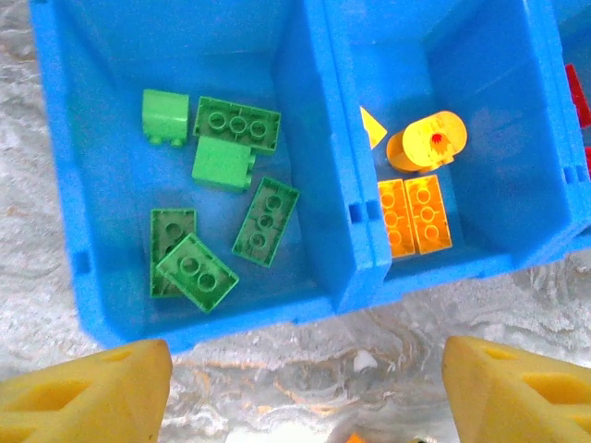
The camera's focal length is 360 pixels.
- closer to viewer point (176, 99) vs point (271, 160): point (176, 99)
- nearer the camera, point (404, 412) or point (56, 131): point (56, 131)
- point (259, 370)-point (91, 96) closer to camera: point (91, 96)
